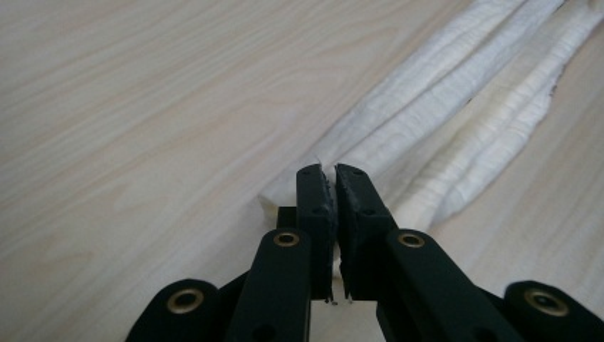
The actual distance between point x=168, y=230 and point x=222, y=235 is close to 28 millimeters.
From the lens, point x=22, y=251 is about 150 millimeters away.
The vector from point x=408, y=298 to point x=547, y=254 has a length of 134 millimeters.
